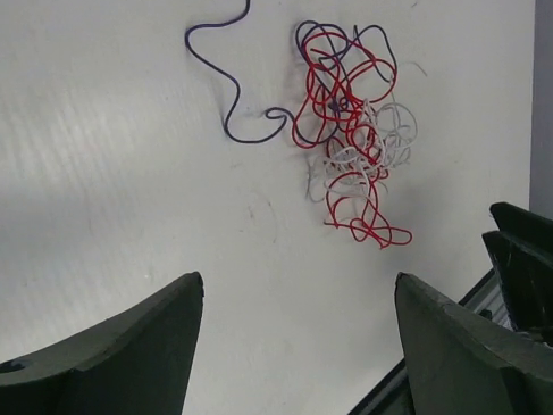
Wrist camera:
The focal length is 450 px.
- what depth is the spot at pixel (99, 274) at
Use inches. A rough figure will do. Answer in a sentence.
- Relative to the camera, the spot at pixel (99, 274) sits at a depth of 10 inches.
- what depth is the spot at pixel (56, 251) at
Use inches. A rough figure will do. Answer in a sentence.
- Relative to the camera, the spot at pixel (56, 251) sits at a depth of 9 inches.
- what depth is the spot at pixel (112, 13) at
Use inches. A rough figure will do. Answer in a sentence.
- Relative to the camera, the spot at pixel (112, 13) sits at a depth of 9 inches.
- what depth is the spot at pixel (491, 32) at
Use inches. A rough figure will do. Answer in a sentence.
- Relative to the camera, the spot at pixel (491, 32) sits at a depth of 20 inches.
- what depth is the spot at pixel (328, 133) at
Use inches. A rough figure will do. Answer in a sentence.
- Relative to the camera, the spot at pixel (328, 133) sits at a depth of 14 inches.
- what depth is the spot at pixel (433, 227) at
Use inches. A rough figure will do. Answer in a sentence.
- Relative to the camera, the spot at pixel (433, 227) sits at a depth of 19 inches.
